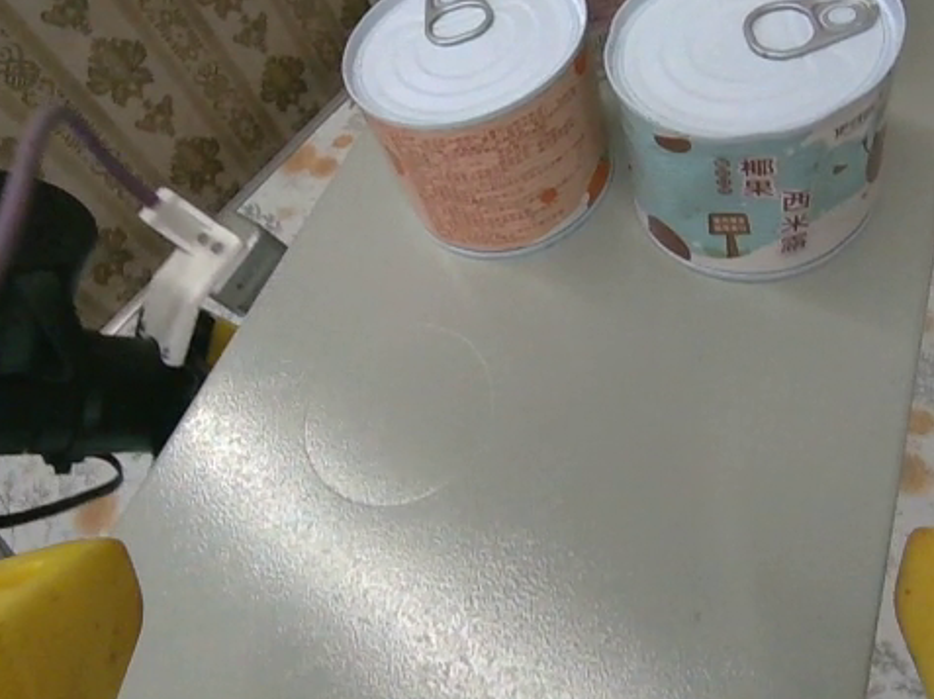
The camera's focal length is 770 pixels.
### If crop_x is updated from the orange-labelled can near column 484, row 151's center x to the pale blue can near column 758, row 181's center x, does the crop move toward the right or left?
Right.

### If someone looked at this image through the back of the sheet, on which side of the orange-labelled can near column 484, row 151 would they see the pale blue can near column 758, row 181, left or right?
Left.

